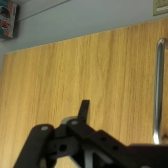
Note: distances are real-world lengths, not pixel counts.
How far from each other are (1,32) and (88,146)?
1.198 meters

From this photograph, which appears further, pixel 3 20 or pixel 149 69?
pixel 3 20

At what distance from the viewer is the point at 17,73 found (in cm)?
39.7

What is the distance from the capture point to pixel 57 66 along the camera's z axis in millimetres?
304

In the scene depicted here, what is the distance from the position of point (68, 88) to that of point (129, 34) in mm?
126

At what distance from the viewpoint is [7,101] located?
409 mm

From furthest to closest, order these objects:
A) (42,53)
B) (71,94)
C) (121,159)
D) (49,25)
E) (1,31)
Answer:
1. (1,31)
2. (49,25)
3. (42,53)
4. (71,94)
5. (121,159)

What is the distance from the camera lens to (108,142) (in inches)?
3.46

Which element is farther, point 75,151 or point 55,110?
point 55,110

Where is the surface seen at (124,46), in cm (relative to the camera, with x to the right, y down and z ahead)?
(5.2, -4.9, 21.5)

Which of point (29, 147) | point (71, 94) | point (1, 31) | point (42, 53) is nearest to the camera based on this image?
point (29, 147)

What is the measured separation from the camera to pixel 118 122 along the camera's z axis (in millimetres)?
208

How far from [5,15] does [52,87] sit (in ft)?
3.440

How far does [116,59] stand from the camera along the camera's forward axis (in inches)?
8.69

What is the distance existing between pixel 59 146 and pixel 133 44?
15.0 cm

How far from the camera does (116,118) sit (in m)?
0.211

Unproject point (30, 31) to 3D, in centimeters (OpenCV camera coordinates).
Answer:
(-32.7, -32.4, 109.8)

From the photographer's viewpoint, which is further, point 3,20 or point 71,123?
point 3,20

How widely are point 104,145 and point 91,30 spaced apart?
0.718 m

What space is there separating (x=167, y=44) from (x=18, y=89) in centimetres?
31.6

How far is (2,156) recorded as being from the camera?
39.3cm

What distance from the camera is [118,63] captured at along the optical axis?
218 mm

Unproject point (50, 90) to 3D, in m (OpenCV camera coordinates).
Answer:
(-0.058, 0.011, 0.307)
